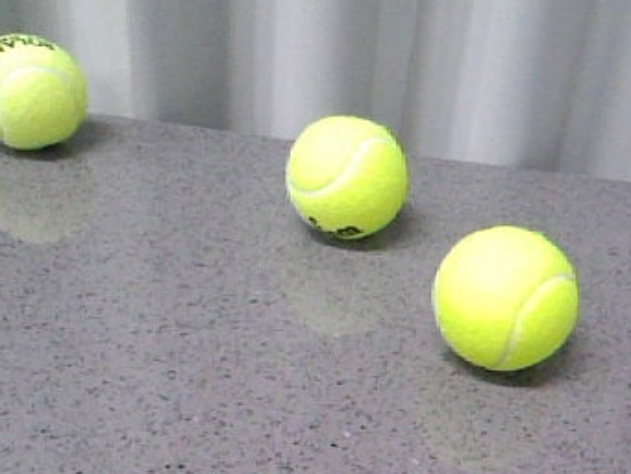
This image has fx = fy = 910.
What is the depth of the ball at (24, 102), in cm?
51.4
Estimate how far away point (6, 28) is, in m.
0.61
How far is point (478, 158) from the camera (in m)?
0.64
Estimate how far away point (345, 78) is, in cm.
61.6
